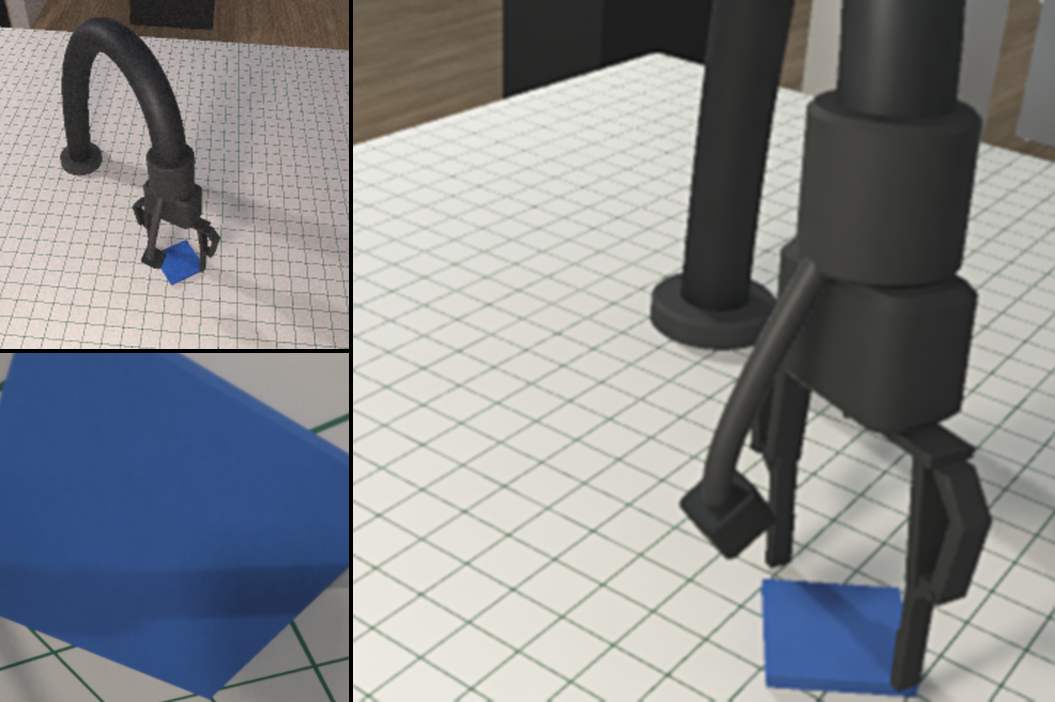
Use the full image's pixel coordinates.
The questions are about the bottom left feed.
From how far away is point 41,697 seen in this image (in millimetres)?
132

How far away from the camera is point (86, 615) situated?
98mm

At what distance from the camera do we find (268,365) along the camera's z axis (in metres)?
0.071

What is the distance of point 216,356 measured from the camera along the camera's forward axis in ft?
0.234

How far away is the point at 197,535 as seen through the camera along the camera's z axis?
3.26 inches

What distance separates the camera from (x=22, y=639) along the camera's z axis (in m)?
0.117

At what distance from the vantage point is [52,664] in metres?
0.122

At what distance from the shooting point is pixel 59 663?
122mm

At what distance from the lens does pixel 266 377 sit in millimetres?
72
